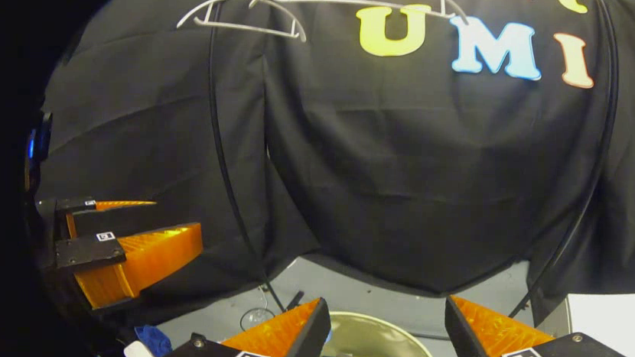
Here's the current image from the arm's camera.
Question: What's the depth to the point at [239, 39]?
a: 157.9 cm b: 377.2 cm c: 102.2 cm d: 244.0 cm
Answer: c

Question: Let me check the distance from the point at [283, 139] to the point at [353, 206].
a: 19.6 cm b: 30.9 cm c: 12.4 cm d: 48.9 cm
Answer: d

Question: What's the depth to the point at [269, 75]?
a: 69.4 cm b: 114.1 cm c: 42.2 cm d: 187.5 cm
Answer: b

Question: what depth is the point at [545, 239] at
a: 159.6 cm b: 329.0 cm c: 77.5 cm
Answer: c

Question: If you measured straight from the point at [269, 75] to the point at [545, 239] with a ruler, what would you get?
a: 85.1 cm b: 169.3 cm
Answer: b

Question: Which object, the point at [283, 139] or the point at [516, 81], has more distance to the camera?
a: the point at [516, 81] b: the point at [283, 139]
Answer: b

